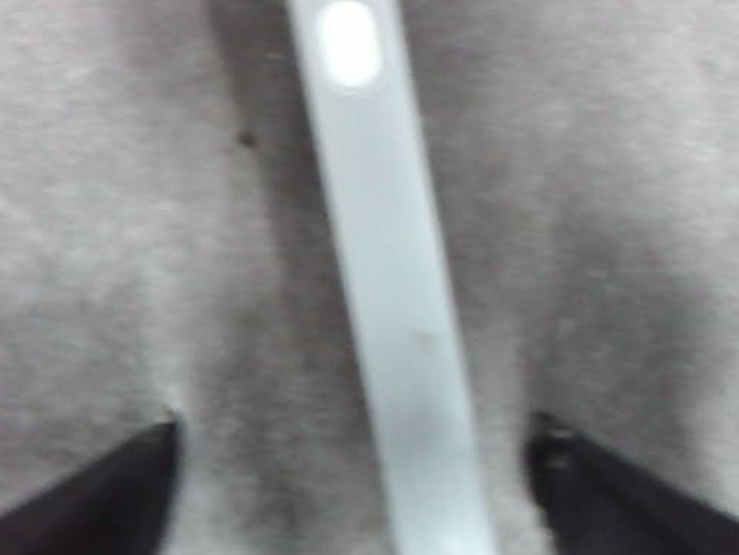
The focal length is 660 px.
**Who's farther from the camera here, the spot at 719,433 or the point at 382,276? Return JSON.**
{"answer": "spot at 719,433"}

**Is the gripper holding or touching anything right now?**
Nothing that I can see.

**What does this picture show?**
A blurry close-up of a long, pale grey strip with a bright white oval near one end, lying over a mottled grey surface between two dark gripper tips.

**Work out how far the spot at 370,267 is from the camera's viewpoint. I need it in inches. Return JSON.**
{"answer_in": 4.4}

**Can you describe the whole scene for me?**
A long, narrow, pale grey strip runs from the top of the view to the bottom, slanting slightly, with a bright white oval near its top. Behind it is a mottled grey-brown surface with darker shadowy patches and a small dark speck. Two dark, blurry gripper tips reach in from the lower left and lower right corners, one on each side of the strip.

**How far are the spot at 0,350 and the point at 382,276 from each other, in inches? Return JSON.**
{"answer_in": 3.1}

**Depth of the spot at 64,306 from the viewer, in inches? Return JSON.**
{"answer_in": 5.2}

